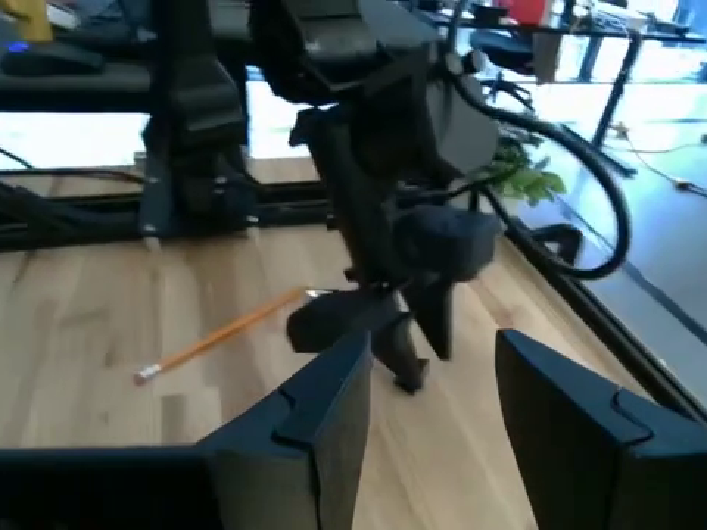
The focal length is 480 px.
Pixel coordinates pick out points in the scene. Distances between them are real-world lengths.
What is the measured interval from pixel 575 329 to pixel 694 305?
6.288 feet

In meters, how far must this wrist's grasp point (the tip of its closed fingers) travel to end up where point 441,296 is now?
0.250

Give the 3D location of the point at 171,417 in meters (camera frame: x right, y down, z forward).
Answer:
(-0.137, 0.116, 0.375)

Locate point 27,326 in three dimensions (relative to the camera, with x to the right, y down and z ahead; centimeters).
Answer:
(-28.3, 5.3, 44.1)

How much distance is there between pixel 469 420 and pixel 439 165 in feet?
0.705

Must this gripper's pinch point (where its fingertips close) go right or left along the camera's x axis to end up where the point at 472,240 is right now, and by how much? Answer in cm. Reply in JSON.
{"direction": "right", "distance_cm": 6.1}

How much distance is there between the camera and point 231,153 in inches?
22.04

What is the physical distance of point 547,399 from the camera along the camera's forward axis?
0.248 feet

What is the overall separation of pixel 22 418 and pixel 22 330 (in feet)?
0.321

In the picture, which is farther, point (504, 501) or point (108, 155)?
point (108, 155)

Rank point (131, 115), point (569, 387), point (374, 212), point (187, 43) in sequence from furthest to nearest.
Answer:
point (131, 115) > point (187, 43) > point (374, 212) > point (569, 387)

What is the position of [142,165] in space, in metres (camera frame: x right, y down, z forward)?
(-0.283, -0.134, 0.672)

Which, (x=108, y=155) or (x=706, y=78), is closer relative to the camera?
(x=108, y=155)

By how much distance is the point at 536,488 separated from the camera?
3.20 inches

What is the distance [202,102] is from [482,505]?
1.381ft

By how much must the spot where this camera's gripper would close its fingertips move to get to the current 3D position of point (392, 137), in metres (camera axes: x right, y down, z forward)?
(0.006, -0.101, 0.202)

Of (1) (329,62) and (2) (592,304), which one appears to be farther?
(2) (592,304)

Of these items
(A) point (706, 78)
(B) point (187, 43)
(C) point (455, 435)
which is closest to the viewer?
(C) point (455, 435)

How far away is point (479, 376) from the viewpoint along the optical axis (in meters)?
0.423

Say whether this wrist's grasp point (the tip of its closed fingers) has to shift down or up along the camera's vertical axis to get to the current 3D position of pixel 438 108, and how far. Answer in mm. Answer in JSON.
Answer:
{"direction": "up", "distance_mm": 112}

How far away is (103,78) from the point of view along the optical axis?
765 millimetres

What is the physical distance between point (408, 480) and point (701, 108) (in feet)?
16.569

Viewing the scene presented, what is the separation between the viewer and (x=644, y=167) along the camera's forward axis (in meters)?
3.073

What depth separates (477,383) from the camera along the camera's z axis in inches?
16.42

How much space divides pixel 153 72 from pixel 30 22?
1.628ft

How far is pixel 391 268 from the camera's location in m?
0.343

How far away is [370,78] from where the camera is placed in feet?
1.020
